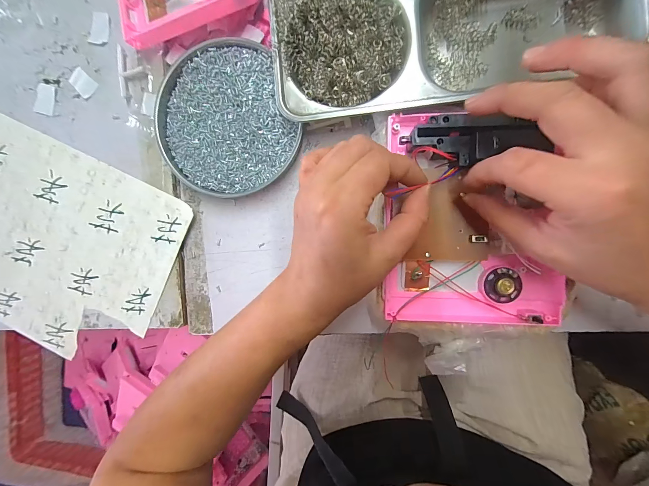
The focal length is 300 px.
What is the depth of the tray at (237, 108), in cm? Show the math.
Endpoints: (228, 38), (228, 198)
True span ~ 15.0 cm
Span in pixels = 198 - 38 = 160 px
Depth = focal length * true span / span in pixels = 300 * 15.0 / 160 = 28.1 cm
